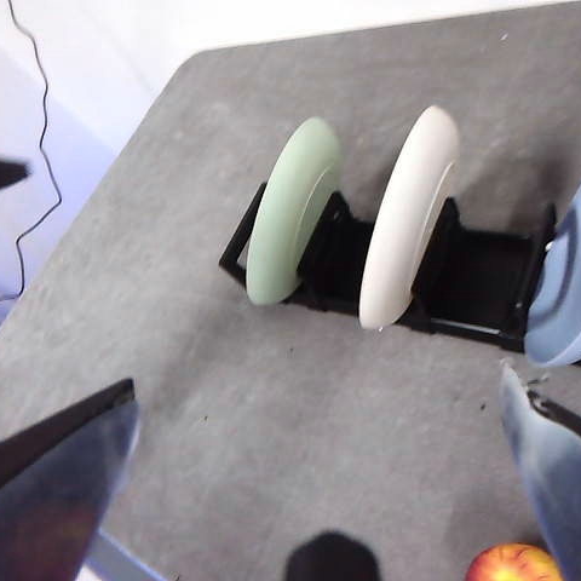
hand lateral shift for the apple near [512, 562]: 4.8 inches right
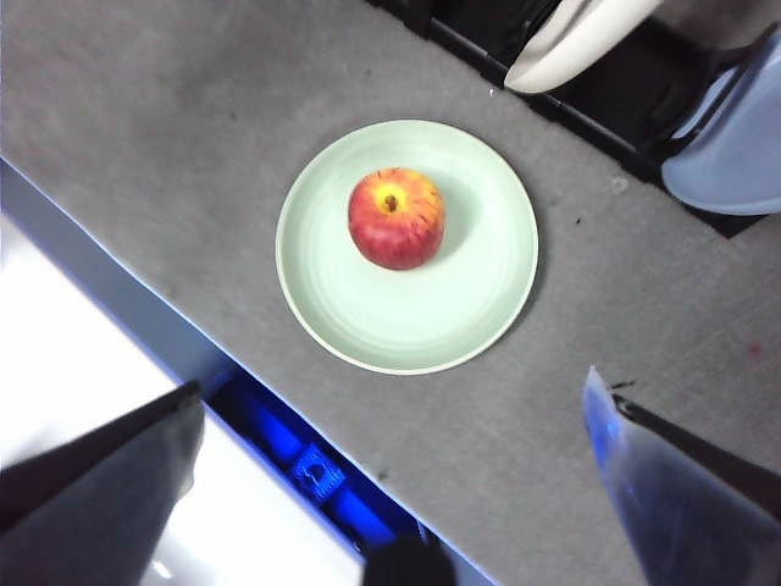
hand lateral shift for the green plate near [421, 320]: 0.7 inches right
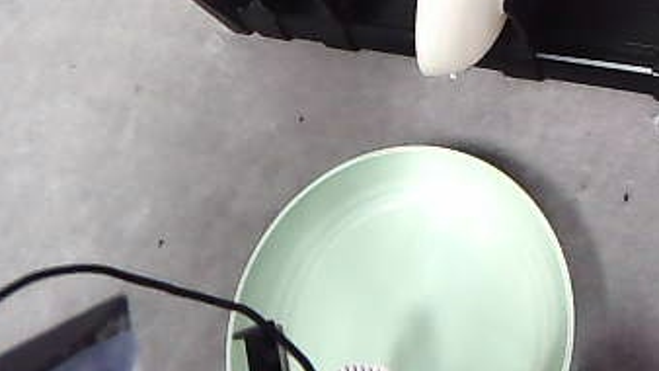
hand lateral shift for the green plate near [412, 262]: 0.5 inches left
